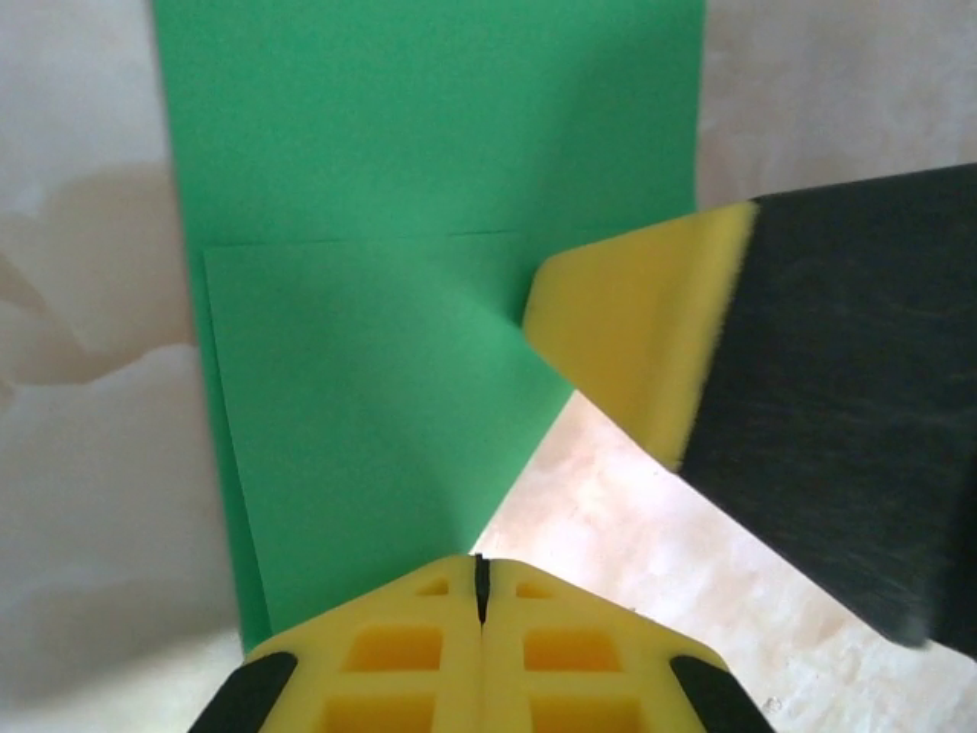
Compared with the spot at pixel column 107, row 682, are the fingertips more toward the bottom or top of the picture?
top
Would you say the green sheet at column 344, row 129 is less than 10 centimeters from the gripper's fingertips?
yes
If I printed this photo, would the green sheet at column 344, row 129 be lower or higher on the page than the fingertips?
higher
